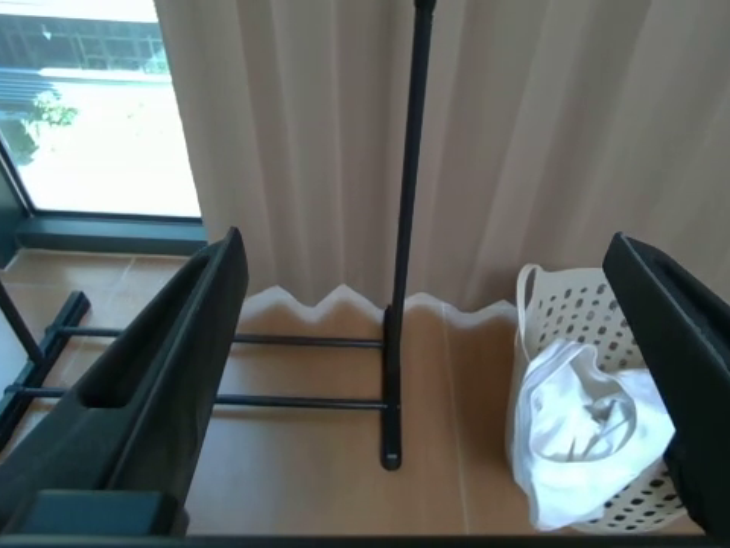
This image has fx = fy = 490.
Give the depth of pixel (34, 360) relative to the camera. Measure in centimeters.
104.4
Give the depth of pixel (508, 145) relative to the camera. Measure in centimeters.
94.5
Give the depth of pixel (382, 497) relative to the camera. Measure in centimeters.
89.3
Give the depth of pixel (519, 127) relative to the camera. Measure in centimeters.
92.5
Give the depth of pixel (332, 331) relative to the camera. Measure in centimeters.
120.6
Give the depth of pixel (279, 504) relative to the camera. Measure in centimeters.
87.9
